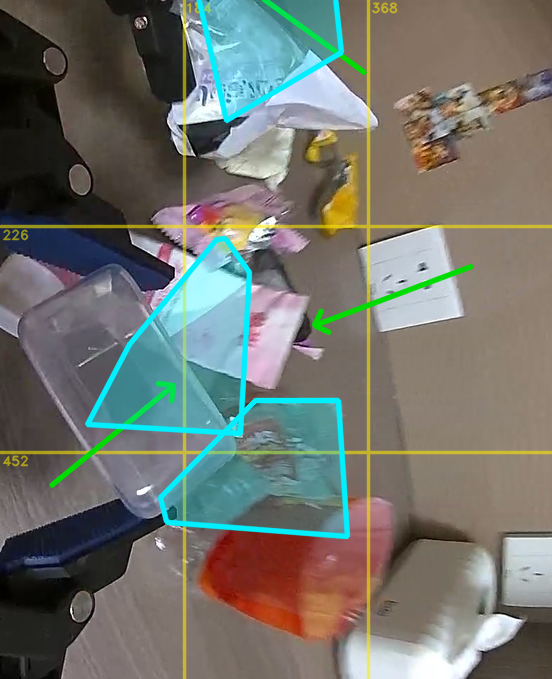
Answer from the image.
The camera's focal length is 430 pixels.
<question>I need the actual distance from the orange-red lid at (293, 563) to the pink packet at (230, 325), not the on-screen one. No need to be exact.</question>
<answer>about 11 centimeters</answer>
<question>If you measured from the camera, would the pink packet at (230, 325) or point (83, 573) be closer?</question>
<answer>point (83, 573)</answer>
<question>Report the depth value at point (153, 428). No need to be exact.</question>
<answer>about 9 centimeters</answer>
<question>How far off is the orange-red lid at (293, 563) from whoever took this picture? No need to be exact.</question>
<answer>about 13 centimeters</answer>
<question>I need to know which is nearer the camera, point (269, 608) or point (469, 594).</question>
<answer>point (269, 608)</answer>
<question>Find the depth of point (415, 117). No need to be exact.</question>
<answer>about 36 centimeters</answer>
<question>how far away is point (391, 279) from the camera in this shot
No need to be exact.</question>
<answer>about 39 centimeters</answer>
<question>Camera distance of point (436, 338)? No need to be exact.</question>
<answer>about 38 centimeters</answer>
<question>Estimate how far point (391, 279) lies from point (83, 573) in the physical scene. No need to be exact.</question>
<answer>about 37 centimeters</answer>
